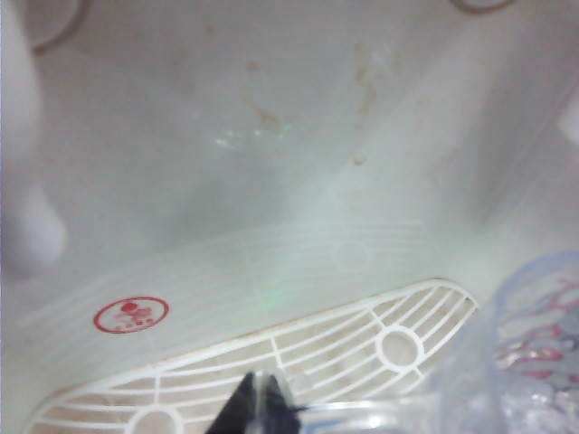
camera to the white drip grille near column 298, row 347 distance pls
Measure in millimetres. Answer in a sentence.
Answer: The white drip grille near column 298, row 347 appears at a camera distance of 199 millimetres.
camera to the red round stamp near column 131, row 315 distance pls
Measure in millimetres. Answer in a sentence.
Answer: The red round stamp near column 131, row 315 appears at a camera distance of 149 millimetres.
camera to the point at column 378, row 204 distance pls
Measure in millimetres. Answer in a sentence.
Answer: The point at column 378, row 204 appears at a camera distance of 149 millimetres.
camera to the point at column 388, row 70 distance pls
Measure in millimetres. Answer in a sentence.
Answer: The point at column 388, row 70 appears at a camera distance of 104 millimetres.
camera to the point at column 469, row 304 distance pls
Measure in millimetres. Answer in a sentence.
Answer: The point at column 469, row 304 appears at a camera distance of 213 millimetres.
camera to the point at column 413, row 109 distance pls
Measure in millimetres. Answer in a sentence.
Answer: The point at column 413, row 109 appears at a camera distance of 118 millimetres.
